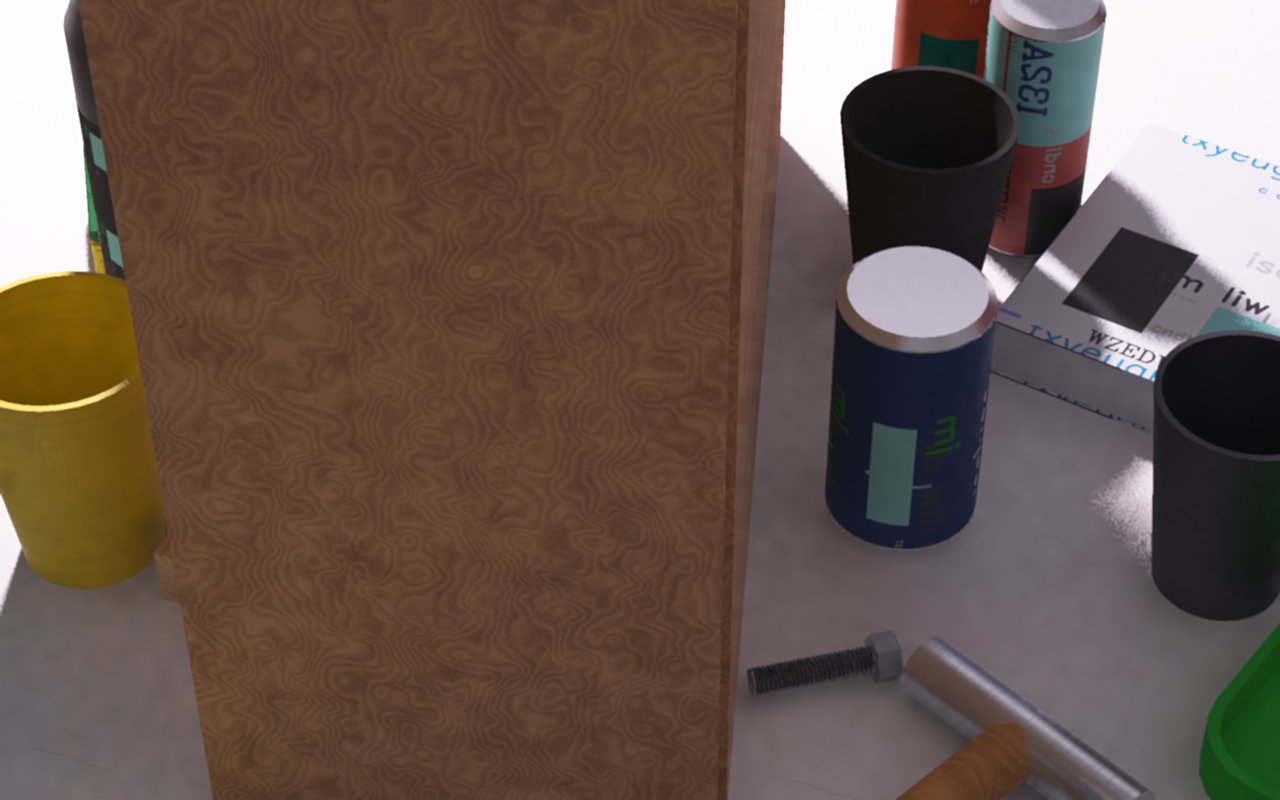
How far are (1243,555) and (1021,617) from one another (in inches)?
3.82

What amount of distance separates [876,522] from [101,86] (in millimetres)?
447

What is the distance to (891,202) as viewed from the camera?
122.8 cm

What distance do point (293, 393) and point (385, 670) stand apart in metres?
0.139

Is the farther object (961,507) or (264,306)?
(961,507)

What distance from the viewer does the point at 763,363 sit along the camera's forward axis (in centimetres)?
126.9

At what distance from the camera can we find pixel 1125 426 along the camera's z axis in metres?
1.237

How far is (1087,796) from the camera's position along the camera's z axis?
105.1cm

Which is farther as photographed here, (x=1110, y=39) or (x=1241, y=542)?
(x=1110, y=39)

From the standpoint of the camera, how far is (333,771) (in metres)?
1.052

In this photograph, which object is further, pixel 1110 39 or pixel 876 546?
pixel 1110 39

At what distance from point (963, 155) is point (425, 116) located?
1.636 feet

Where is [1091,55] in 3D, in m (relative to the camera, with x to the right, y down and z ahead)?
(0.207, -0.158, 1.250)

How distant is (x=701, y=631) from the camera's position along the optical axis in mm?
981

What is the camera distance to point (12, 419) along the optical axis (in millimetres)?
1083

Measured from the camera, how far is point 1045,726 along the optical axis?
1071 millimetres

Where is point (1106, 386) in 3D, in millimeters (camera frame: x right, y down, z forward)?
(211, -6, 1233)
